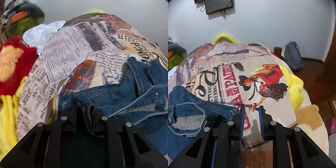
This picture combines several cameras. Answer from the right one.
- Of the blue backpack near <293, 55> and the blanket near <238, 77>, which lies nearer to the camera? Tell me briefly.
- The blanket is in front.
- Which sits closer to the camera, the point at <214, 52> or the point at <189, 110>, in this frame? Tell me briefly.
- Should be the point at <189, 110>.
- Can you see whether the point at <221, 129> or the jeans near <186, 116> is farther from the camera? Tell me briefly.
- I think the jeans near <186, 116>.
- Depth estimate for the point at <293, 38>, please. Measure in centimeters. Roughly is fine. Tell me briefly.
- The point at <293, 38> sits about 104 cm away.
- whether the point at <251, 20> is farther from the viewer than the point at <241, 98>
Return a boolean.
- True
- Say how far the blue backpack near <293, 55> is from the jeans near <186, 116>. Measure in centimeters. Roughly is fine. Tell me briefly.
- That's roughly 132 cm.
- What's the camera depth reading for the point at <246, 35>? Measure in centimeters. Roughly is fine. Tell me briefly.
- Estimated at 105 cm.
